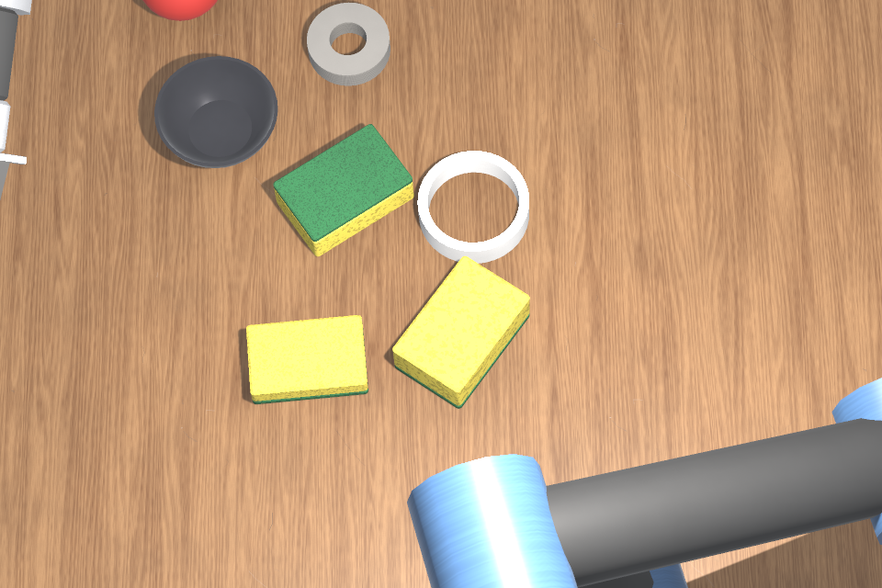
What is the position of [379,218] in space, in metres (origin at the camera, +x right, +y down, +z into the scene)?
(-0.051, -0.063, 2.285)

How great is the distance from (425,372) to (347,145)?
21.5 cm

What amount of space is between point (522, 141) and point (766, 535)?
1.725 feet

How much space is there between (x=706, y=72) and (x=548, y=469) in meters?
0.385

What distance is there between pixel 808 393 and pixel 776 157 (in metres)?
0.214

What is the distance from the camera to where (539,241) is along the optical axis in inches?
89.60

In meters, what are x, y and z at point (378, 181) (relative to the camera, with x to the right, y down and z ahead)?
(-0.051, -0.093, 2.262)

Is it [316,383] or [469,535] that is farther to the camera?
[316,383]

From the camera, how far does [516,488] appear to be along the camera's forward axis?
1810 millimetres

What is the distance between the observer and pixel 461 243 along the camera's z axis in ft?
7.385

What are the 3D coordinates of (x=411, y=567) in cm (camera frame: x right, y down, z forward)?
(-2.4, 21.6, 216.6)

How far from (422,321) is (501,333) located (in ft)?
0.212

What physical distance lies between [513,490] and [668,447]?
16.29 inches

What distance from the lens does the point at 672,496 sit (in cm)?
186.4

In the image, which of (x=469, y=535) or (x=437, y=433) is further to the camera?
(x=437, y=433)

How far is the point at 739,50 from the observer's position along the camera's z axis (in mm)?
2341

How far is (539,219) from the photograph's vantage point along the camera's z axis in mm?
2284

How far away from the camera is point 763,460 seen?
190.7 centimetres

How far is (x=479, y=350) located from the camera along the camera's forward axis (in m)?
2.196

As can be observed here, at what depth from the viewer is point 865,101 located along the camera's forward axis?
7.606 feet
